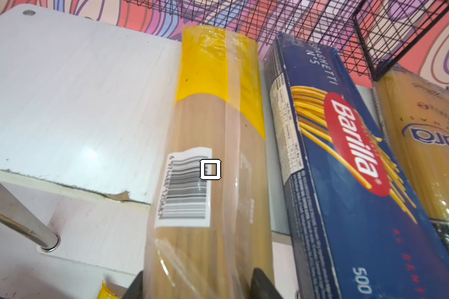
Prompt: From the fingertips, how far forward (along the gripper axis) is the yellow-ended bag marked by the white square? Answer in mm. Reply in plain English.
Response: Along the gripper's pointing direction, the yellow-ended bag marked by the white square lies ahead of the fingertips by 35 millimeters.

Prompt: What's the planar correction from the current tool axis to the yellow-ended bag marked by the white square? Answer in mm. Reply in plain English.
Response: Relative to where the gripper currently aims, the yellow-ended bag marked by the white square lies 9 millimeters to the right and 34 millimeters up.

